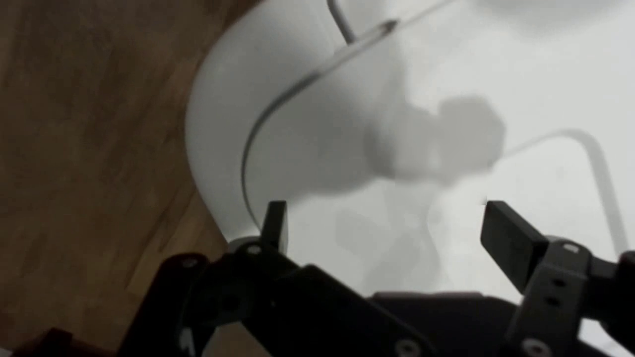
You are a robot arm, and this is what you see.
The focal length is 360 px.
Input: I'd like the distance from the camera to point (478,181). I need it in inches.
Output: I'd say 7.7 inches.
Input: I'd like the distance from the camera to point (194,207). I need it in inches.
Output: I'd say 31.8 inches.
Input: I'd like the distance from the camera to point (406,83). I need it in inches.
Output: I'd say 7.0 inches.
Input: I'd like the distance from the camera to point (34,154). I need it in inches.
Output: I'd say 29.9 inches.
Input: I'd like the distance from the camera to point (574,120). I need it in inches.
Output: I'd say 7.4 inches.
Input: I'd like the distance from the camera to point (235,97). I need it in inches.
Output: I'd say 7.2 inches.
